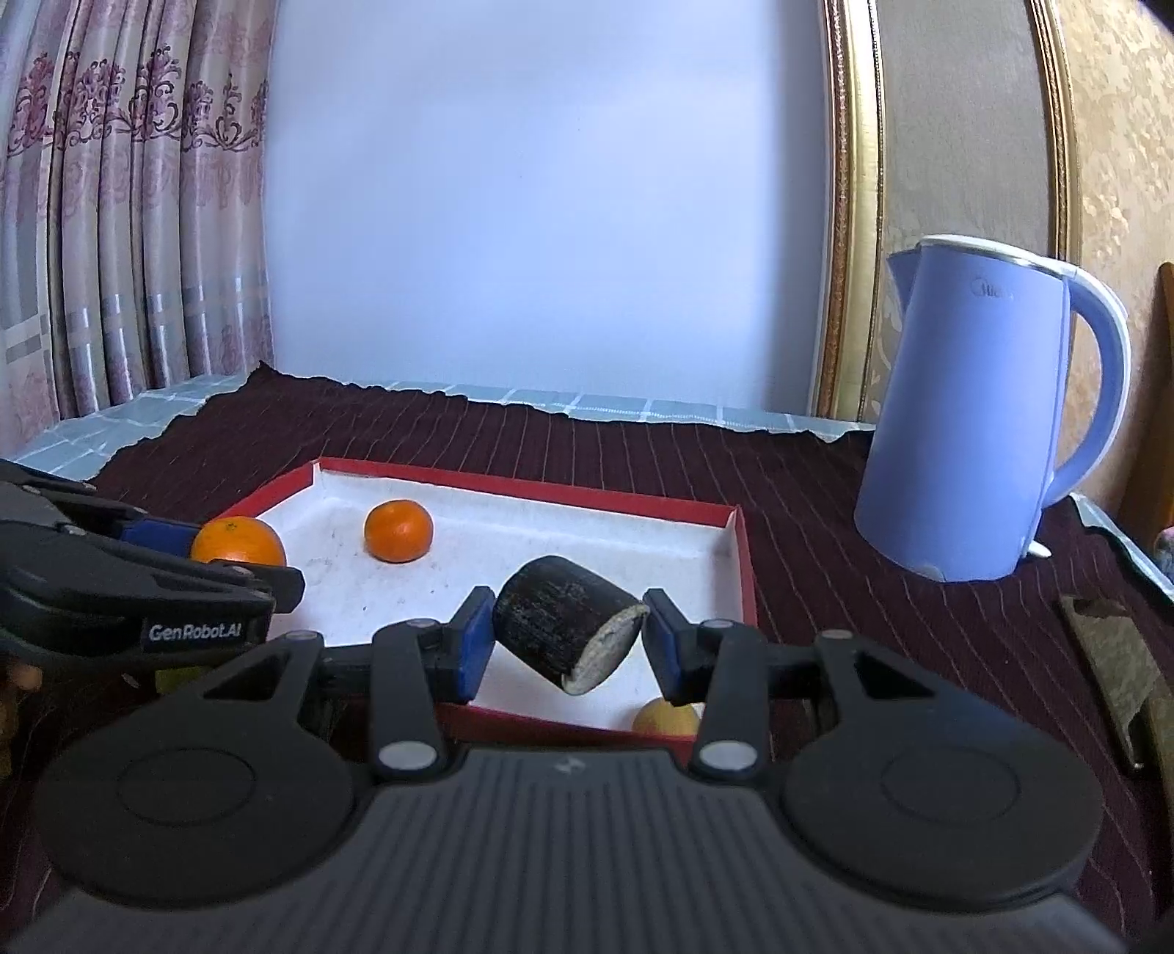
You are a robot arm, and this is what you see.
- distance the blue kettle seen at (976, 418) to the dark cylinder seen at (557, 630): 31.5 centimeters
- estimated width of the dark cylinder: 3.4 centimeters
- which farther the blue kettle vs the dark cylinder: the blue kettle
